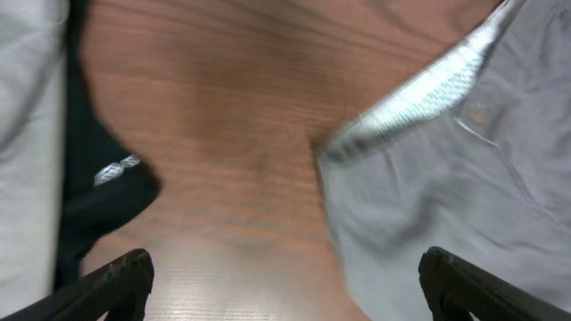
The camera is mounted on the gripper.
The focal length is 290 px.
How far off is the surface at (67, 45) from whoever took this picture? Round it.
About 22 cm.
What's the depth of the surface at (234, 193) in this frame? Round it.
About 25 cm.
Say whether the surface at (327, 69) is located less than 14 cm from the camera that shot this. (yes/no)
No.
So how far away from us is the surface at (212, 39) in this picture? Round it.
About 26 cm.
